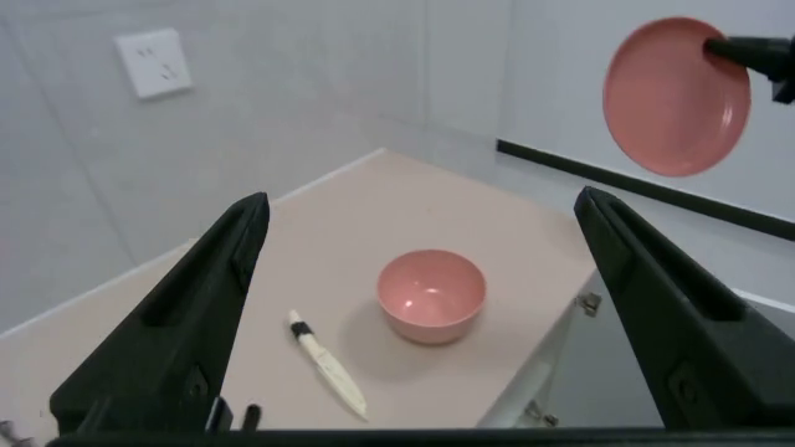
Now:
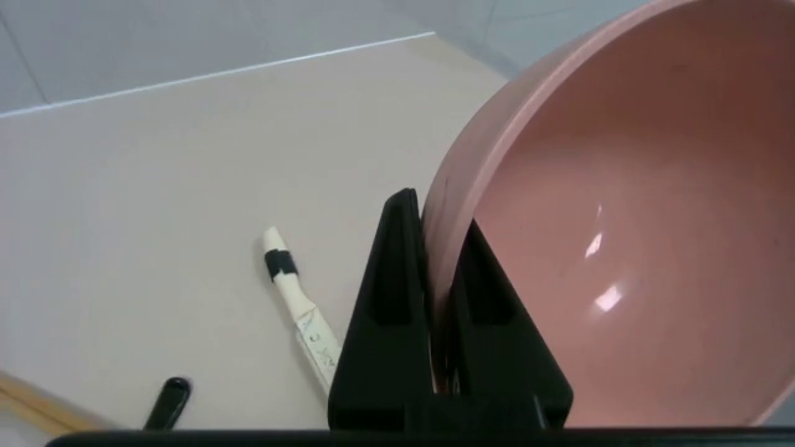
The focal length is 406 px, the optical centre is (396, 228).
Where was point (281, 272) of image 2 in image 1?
[301, 334]
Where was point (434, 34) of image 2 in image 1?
[385, 149]
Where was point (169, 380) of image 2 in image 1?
[247, 407]
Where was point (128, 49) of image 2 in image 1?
[180, 217]
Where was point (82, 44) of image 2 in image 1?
[153, 222]
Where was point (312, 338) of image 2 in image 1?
[327, 368]
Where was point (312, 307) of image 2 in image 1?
[324, 350]
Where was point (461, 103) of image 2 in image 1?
[411, 194]
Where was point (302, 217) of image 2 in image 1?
[310, 299]
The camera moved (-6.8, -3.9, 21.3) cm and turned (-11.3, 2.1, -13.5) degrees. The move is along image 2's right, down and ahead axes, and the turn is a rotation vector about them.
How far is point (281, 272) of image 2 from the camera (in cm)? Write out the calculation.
Match in image 1: (301, 334)
Lens distortion: small
With the camera's turn undone = (301, 334) rotated by (11.3, -2.1, 13.5) degrees = (275, 227)
Parallax in y = 227 − 272 = -45 px
Pixels from centre = 227 − 228 = -1 px
Depth = (focal length × move down − pixels from centre × move ahead) ÷ parallax = (406 × (-3.9) − (-1) × 21.3) ÷ (-45) = (-1583.4 − (-21.3)) ÷ (-45) = -1562.1 ÷ (-45) = 34.7 cm
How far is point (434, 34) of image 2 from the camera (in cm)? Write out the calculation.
Match in image 1: (385, 149)
Lens distortion: small
With the camera's turn undone = (385, 149) rotated by (11.3, -2.1, 13.5) degrees = (399, 60)
Parallax in x = 399 − 434 = -35 px
Pixels from centre = 399 − 396 = 3 px
Depth = (focal length × move right − pixels from centre × move ahead) ÷ parallax = (406 × (-6.8) − 3 × 21.3) ÷ (-35) = (-2760.8 − 63.9) ÷ (-35) = -2824.7 ÷ (-35) = 80.7 cm
